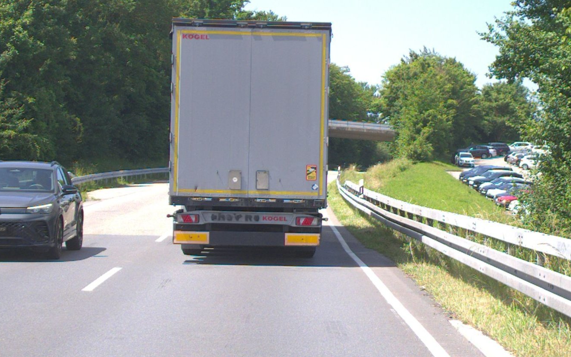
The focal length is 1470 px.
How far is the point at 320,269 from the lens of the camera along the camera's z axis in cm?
2251

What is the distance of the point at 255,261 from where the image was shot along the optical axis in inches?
931

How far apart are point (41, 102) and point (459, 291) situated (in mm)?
58356

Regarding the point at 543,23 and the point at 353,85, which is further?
the point at 543,23

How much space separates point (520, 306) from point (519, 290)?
0.69 m

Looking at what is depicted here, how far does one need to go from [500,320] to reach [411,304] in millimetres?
3440

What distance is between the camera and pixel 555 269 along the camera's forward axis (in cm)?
1247

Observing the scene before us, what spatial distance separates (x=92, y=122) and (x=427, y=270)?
54.0 meters

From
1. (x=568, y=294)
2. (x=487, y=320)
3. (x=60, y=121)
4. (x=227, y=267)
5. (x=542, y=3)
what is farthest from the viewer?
(x=60, y=121)

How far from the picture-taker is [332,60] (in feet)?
74.8

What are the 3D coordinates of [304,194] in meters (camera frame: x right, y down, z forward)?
(0.30, 0.24, 22.95)

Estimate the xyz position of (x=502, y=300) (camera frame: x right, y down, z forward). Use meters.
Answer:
(2.31, 1.29, 15.63)

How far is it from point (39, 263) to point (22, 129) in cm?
4770

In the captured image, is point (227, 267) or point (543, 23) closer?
point (227, 267)

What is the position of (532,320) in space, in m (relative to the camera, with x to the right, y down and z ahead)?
(2.19, 1.25, 13.01)

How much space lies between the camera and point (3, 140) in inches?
2716

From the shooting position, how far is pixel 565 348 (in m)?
11.3

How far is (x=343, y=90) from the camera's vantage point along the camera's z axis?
23.1 metres

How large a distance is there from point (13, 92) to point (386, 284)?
173 ft

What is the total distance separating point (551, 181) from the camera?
94.7 ft

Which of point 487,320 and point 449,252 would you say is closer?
point 487,320

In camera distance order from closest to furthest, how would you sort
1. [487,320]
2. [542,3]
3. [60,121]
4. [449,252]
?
[487,320] < [449,252] < [542,3] < [60,121]

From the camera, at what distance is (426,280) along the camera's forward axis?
2030 cm
